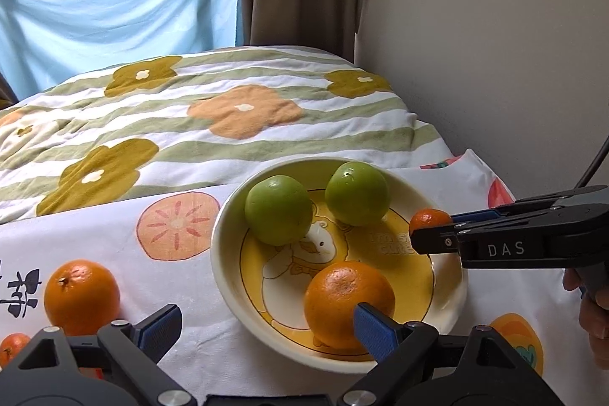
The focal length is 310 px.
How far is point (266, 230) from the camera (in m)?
0.24
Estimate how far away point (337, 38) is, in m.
1.21
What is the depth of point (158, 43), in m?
1.20
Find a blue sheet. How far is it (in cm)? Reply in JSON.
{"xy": [49, 24], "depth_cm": 92.1}
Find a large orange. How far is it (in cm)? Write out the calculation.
Position in the image: (341, 286)
Edge pixels: (315, 337), (376, 269)
Size in pixels = √((376 - 315)² + (337 - 269)²) = 91 px
Physical size ≈ 5.7 cm
Distance = focal length · physical size / size in pixels = 310 · 5.7 / 91 = 19.4 cm
